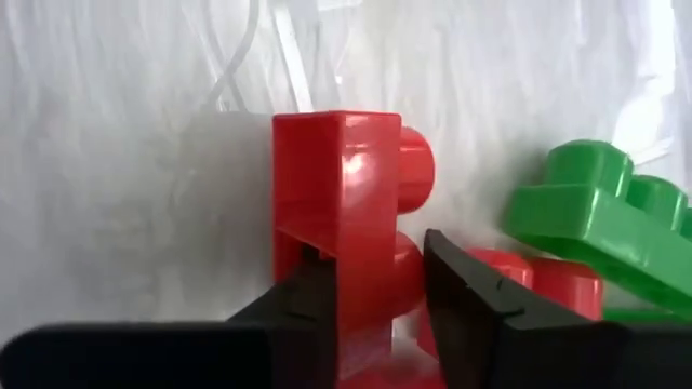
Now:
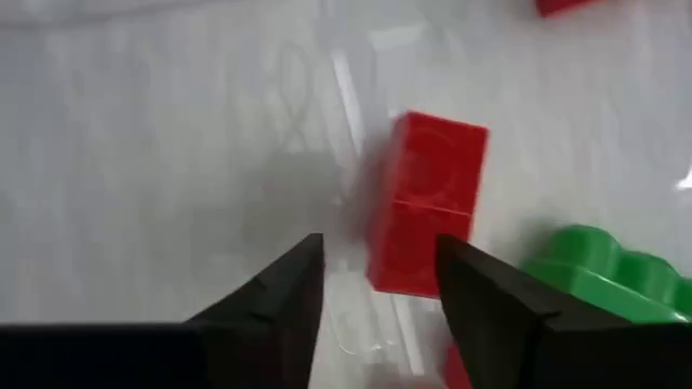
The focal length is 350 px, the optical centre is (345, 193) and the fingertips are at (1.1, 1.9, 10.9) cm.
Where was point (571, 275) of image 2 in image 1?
[586, 194]
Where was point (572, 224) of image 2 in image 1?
[571, 140]
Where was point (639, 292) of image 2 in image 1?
[650, 214]
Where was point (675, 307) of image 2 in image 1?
[681, 235]
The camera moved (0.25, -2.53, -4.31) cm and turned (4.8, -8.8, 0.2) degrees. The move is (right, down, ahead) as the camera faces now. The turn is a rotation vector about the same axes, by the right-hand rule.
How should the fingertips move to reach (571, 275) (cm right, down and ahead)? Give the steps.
Match in image 1: (586, 194)
Lens distortion: small
Corrected for the turn = (586, 194) rotated by (-4.8, 8.8, -0.2) degrees = (677, 224)
Parallax in x = 677 - 571 = 106 px
Pixels from centre = 677 - 345 = 332 px
Depth = (focal length * move right - pixels from centre * move ahead) / parallax = (350 * 0.25 - 332 * (-4.31)) / 106 = (87.5 - (-1430.92)) / 106 = 1518.42 / 106 = 14.3 cm
Right of the camera = (x - centre x) * depth / focal length = (571 - 345) * 14.3 / 350 = 9.2 cm
Down from the camera = (y - centre y) * depth / focal length = (275 - 193) * 14.3 / 350 = 3.4 cm
Offset = (right, down, depth) - fingertips = (9.2, 3.4, 14.3) - (1.1, 1.9, 10.9) = (8.1, 1.5, 3.4) cm
Between the fingers? no
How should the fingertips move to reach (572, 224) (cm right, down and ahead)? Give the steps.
Match in image 1: (571, 140)
Lens distortion: small
Corrected for the turn = (571, 140) rotated by (-4.8, 8.8, -0.2) degrees = (653, 164)
Parallax in x = 653 - 572 = 81 px
Pixels from centre = 653 - 345 = 308 px
Depth = (focal length * move right - pixels from centre * move ahead) / parallax = (350 * 0.25 - 308 * (-4.31)) / 81 = (87.5 - (-1327.48)) / 81 = 1414.98 / 81 = 17.5 cm
Right of the camera: about 11.5 cm
Down from the camera: about 1.5 cm
Offset = (right, down, depth) - fingertips = (11.5, 1.5, 17.5) - (1.1, 1.9, 10.9) = (10.4, -0.4, 6.6) cm
Between the fingers? no
